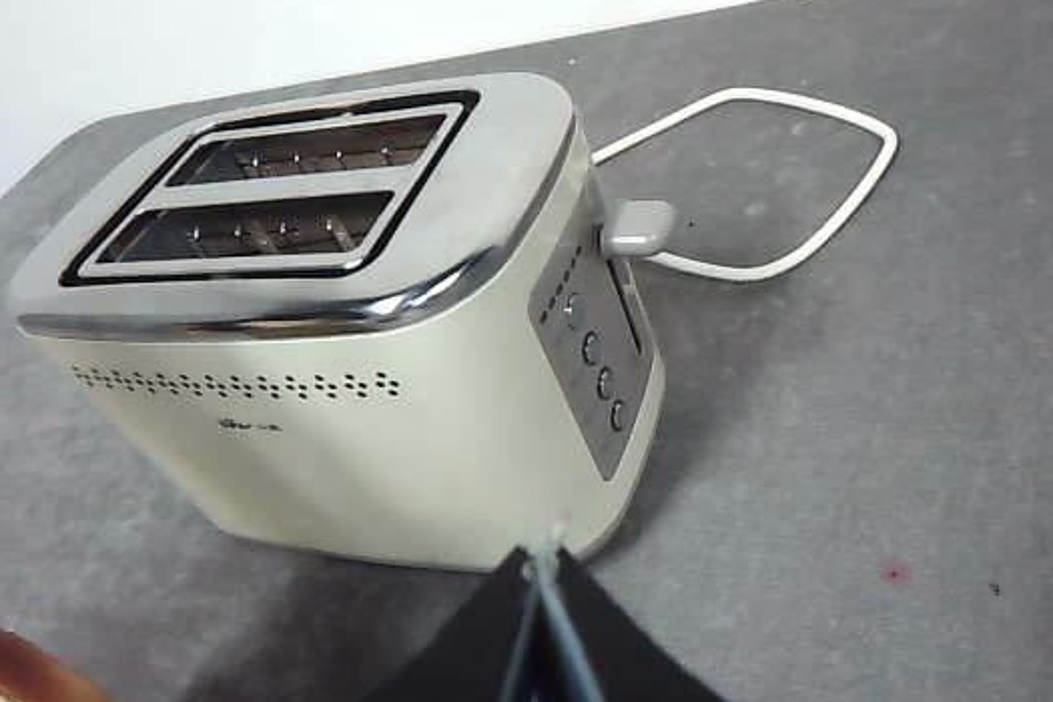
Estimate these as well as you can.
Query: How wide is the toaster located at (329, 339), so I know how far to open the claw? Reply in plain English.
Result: Just about 27.9 cm.
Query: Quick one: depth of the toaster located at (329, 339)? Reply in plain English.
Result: I'd estimate 30.8 cm.
